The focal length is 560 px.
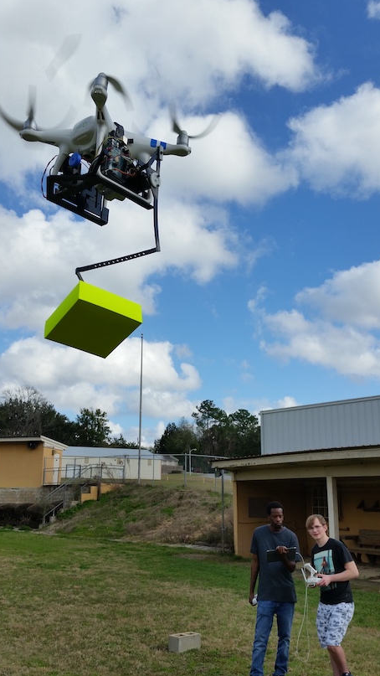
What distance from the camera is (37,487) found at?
26.0 metres

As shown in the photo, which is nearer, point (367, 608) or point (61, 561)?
point (367, 608)

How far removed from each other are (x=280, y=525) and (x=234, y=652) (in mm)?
1950

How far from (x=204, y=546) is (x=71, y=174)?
46.5 ft

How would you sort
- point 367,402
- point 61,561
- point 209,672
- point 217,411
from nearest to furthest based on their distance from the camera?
point 209,672
point 61,561
point 367,402
point 217,411

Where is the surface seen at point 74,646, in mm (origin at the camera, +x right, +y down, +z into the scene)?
(-1240, 3294, 5897)

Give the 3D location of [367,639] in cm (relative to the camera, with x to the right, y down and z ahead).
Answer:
(211, 358, 658)

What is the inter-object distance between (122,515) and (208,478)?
7.49 m

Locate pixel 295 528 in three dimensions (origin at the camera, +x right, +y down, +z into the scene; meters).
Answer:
(3.22, 5.81, 16.91)

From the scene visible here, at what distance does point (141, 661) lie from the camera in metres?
5.37

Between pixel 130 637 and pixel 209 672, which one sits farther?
pixel 130 637

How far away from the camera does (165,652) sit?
567cm

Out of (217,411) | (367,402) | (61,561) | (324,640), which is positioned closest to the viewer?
(324,640)

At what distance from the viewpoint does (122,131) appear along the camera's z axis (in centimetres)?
585

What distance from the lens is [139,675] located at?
4.91 m

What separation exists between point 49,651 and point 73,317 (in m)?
3.45

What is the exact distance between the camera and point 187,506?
70.2 ft

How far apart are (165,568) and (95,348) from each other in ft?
26.2

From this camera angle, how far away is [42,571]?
11497 millimetres

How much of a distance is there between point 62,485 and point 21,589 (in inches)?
644

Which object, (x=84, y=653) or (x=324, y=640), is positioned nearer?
(x=324, y=640)

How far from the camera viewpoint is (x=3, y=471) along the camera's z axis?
26.5 m

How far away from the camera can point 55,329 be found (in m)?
5.78
